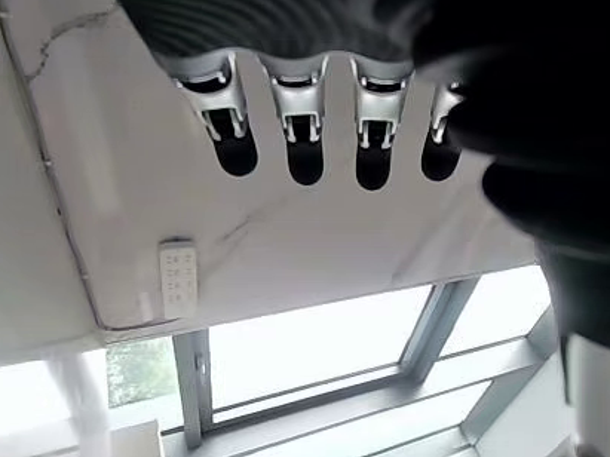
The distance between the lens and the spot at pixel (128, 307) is 102.2 centimetres.
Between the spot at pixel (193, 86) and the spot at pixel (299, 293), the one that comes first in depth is the spot at pixel (193, 86).
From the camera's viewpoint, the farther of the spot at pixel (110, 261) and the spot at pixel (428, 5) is the spot at pixel (110, 261).
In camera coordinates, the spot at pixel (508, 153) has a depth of 5.8 centimetres.
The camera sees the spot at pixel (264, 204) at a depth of 95.7 centimetres.
